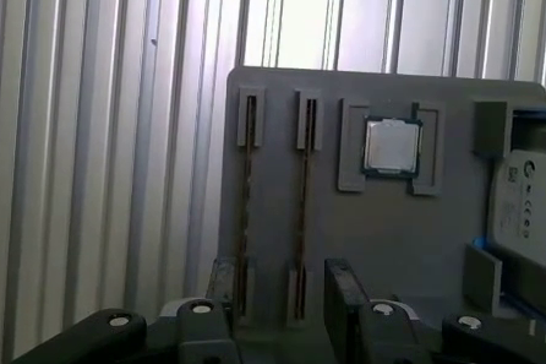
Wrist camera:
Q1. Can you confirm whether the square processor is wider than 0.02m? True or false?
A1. true

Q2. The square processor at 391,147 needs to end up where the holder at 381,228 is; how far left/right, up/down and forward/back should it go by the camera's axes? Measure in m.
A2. left 0.002m, down 0.053m and forward 0.013m

